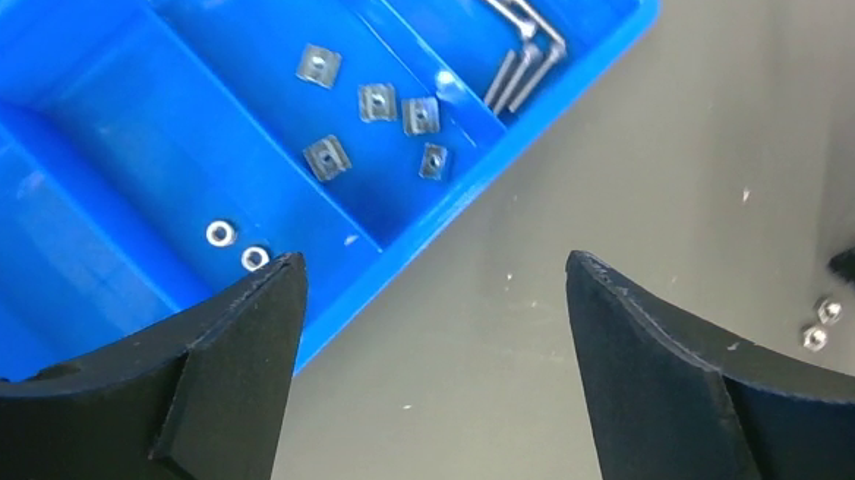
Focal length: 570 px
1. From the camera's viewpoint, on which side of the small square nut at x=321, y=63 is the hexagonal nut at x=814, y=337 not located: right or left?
Left
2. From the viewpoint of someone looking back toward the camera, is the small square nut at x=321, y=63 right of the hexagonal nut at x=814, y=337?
Yes
